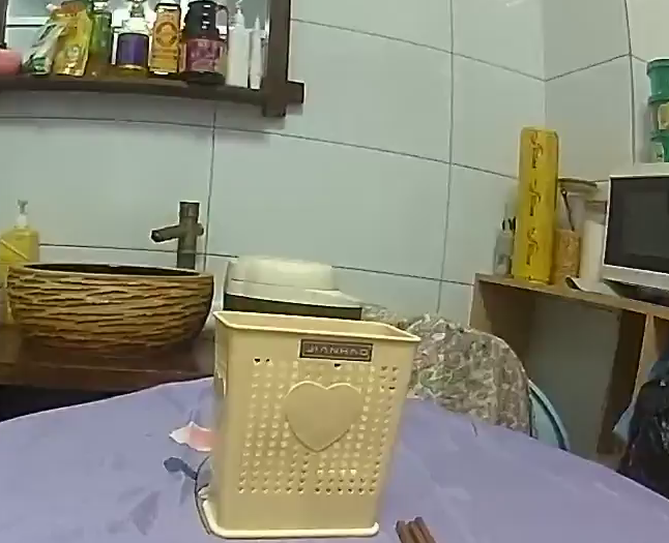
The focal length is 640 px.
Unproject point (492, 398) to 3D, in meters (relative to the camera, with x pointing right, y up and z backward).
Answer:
(0.297, -0.218, -1.133)

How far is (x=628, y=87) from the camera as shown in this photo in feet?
4.449

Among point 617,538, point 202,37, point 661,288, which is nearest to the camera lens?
point 617,538

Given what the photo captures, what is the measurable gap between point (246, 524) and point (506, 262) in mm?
1291

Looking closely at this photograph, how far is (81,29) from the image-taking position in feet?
4.117

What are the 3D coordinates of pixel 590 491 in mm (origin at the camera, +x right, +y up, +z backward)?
(286, -213, -613)

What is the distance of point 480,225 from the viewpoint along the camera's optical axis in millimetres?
1643

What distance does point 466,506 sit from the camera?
0.539 metres

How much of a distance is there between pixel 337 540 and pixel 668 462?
2.174 feet

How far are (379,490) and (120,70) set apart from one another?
1.134 m

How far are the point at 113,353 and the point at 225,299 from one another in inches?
8.17

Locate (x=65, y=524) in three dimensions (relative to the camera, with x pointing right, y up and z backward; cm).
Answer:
(-18.3, -17.6, -38.8)

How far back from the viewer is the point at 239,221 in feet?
4.795

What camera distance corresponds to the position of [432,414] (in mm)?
819

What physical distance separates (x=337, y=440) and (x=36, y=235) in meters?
1.079

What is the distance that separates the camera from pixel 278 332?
0.417m

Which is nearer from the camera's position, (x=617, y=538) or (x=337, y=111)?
(x=617, y=538)

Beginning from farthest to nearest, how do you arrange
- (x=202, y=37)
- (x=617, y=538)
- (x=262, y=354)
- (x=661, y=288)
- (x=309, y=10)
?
1. (x=309, y=10)
2. (x=202, y=37)
3. (x=661, y=288)
4. (x=617, y=538)
5. (x=262, y=354)

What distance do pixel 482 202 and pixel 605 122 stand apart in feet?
1.314

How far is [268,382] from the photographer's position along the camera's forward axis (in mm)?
419

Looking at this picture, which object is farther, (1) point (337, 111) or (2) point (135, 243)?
(1) point (337, 111)

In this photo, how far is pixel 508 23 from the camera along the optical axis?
1.652 metres

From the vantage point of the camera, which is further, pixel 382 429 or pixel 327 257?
pixel 327 257
